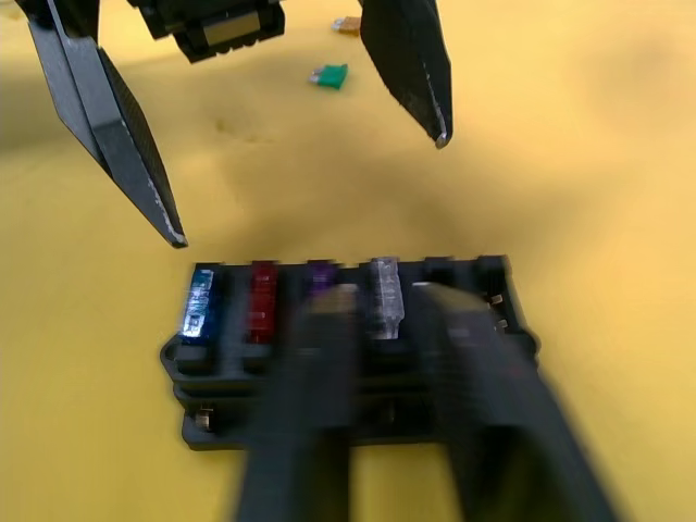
Prompt: Need the closer of the green fuse and point (x=496, y=265) to the camera.
Response: Point (x=496, y=265).

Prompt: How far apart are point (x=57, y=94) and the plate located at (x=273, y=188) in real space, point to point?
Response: Not in this picture.

